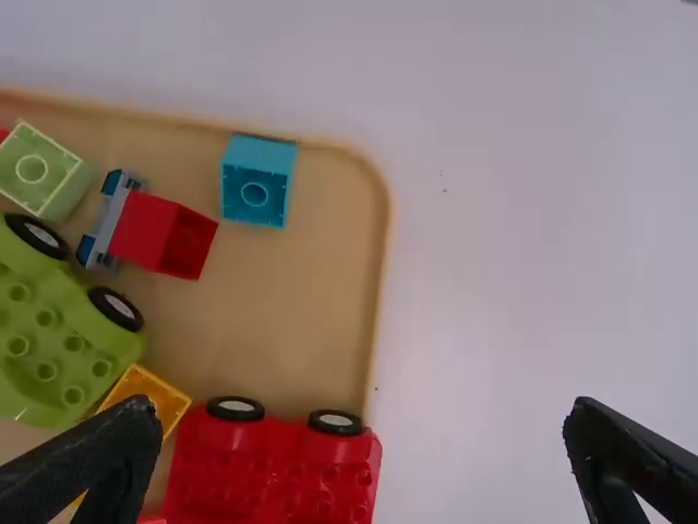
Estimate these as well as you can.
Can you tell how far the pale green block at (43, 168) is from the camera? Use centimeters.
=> Maybe 19.3 cm.
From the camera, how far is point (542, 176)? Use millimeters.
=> It's 250 mm away.
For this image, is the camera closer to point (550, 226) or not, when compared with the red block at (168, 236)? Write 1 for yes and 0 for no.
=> 0
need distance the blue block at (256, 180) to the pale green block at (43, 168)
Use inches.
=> I'd say 3.8 in.
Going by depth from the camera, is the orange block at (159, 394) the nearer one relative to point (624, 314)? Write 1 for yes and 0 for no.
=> 1
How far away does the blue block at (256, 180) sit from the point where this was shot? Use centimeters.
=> Roughly 20.2 cm.
